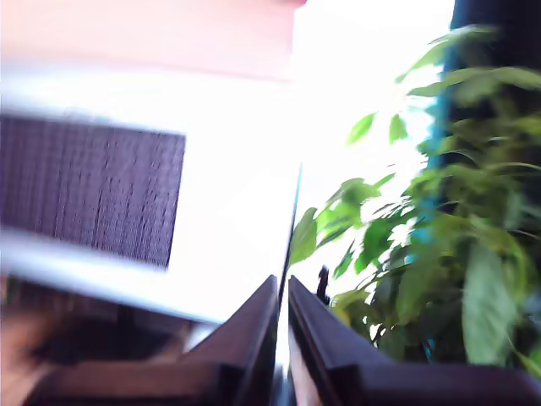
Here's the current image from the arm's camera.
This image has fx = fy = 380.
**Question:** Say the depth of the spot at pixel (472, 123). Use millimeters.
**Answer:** 473 mm

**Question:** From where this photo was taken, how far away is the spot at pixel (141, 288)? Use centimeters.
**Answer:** 52 cm

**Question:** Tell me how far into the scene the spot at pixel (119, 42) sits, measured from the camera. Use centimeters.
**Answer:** 54 cm

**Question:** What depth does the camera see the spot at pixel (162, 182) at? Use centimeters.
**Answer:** 50 cm

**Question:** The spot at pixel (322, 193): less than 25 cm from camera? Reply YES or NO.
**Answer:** NO

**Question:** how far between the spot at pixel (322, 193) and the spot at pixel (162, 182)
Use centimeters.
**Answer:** 21 cm

